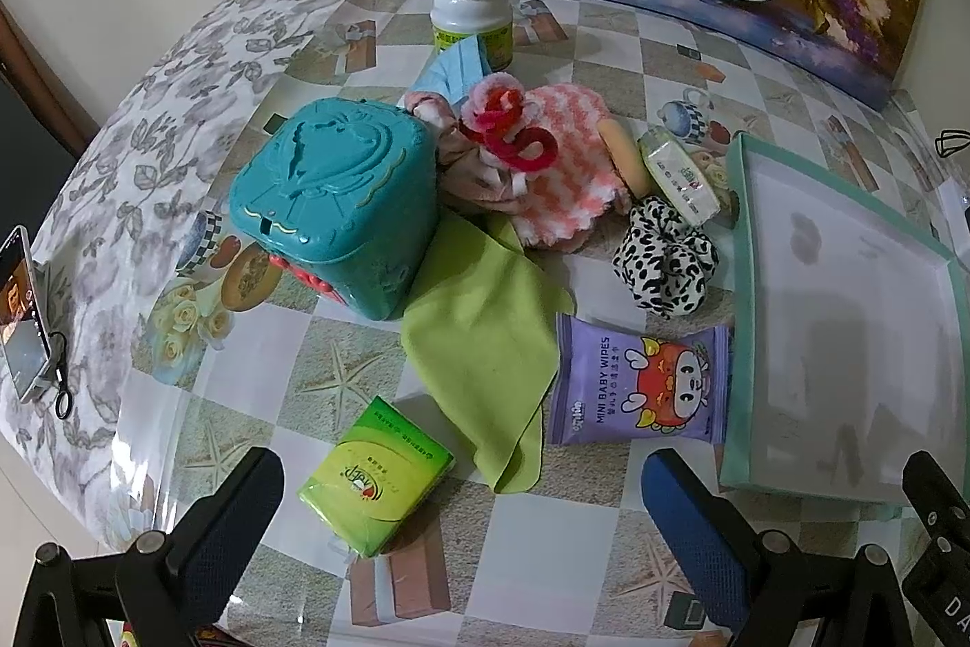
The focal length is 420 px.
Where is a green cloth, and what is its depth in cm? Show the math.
Pixel: (479, 337)
Edge pixels: (462, 436), (507, 221)
Apparent span = sqrt((507 - 462)^2 + (436 - 221)^2) = 220 px
Physical span: about 11.1 cm
Depth = focal length * physical span / apparent span = 420 * 11.1 / 220 = 21.2 cm
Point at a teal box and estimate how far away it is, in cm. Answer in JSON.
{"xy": [337, 194], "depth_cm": 15.7}
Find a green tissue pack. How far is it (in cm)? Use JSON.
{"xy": [383, 468], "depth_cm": 18.2}
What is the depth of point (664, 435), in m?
0.191
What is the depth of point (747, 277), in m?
0.197
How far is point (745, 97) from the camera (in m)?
0.279
